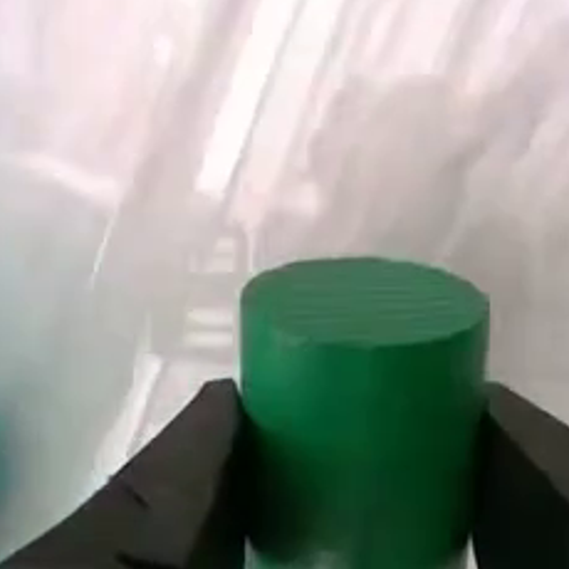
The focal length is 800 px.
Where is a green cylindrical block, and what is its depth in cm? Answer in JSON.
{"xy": [364, 330], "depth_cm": 8.5}
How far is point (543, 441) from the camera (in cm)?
8.5
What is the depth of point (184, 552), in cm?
6.4
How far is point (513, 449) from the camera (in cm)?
8.4
